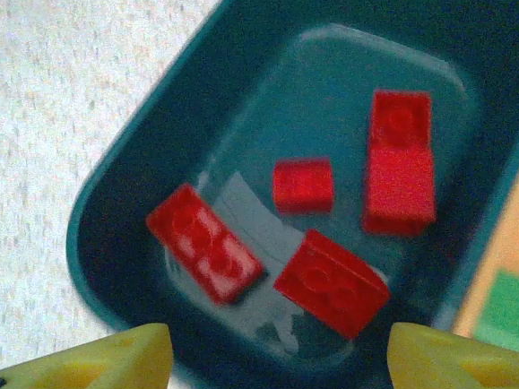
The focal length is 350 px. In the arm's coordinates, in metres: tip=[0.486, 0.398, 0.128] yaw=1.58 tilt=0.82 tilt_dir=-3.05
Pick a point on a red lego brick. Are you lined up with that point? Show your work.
Red lego brick: at (324, 278)
Spot straight below the gripper: (296, 341)
Gap right in the picture ≈ 0.015 m
Gap up in the picture ≈ 0.028 m
Picture right, in the arm's axes = (cos(yaw), sin(yaw)) = (cos(1.58), sin(1.58)) = (-0.009, 1.000)
Picture up, in the arm's axes = (-sin(yaw), cos(yaw)) = (-1.000, -0.009)
Move = gap right × picture right + gap up × picture up = 0.015 × (-0.009, 1.000) + 0.028 × (-1.000, -0.009) = (-0.028, 0.015) m
Target = tip + move = (0.486, 0.398) + (-0.028, 0.015) = (0.458, 0.413) m
Length of the move = √((-0.028)² + 0.015²) = 0.032 m
Lined up (within 0.02 m)? 0.032 ≥ 0.02, so no
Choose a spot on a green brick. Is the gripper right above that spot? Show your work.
Green brick: at (518, 315)
Spot straight below the gripper: (296, 341)
Gap right in the picture ≈ 0.107 m
Gap up in the picture ≈ 0.010 m
Picture right, in the arm's axes = (cos(yaw), sin(yaw)) = (cos(1.58), sin(1.58)) = (-0.009, 1.000)
Picture up, in the arm's axes = (-sin(yaw), cos(yaw)) = (-1.000, -0.009)
Move = gap right × picture right + gap up × picture up = 0.107 × (-0.009, 1.000) + 0.010 × (-1.000, -0.009) = (-0.011, 0.107) m
Target = tip + move = (0.486, 0.398) + (-0.011, 0.107) = (0.475, 0.505) m
Length of the move = √((-0.011)² + 0.107²) = 0.108 m
Lined up (within 0.02 m)? 0.108 ≥ 0.02, so no
